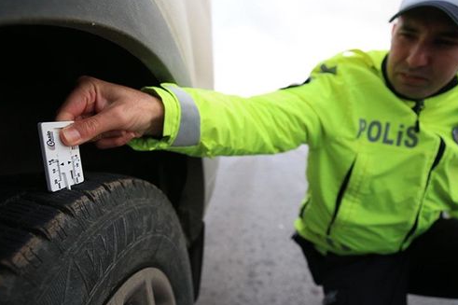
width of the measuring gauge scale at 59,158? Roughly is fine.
About 0.04 metres.
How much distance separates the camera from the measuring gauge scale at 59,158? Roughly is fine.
About 0.47 metres.
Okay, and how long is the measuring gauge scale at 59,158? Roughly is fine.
About 0.08 metres.
